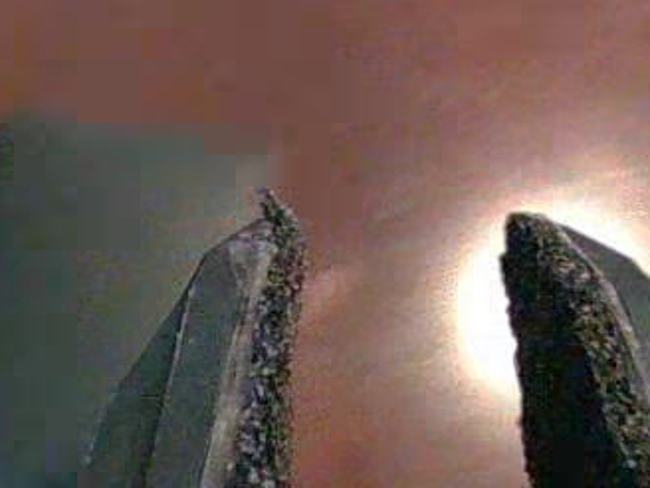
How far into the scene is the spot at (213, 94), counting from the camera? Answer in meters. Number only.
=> 0.160
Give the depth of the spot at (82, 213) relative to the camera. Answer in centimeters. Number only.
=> 14.5
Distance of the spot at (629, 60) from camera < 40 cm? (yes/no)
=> yes
